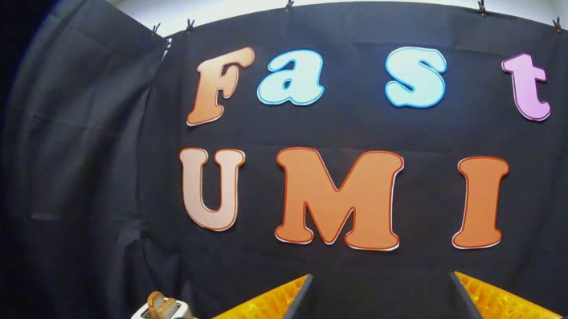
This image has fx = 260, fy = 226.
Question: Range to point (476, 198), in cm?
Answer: About 53.4 cm.

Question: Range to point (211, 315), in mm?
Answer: About 847 mm.

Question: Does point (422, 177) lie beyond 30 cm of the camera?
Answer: Yes.

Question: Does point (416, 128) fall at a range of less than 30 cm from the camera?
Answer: No.

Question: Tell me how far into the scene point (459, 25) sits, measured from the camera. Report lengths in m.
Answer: About 0.630 m.

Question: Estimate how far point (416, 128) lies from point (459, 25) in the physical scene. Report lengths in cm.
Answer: About 48.1 cm.

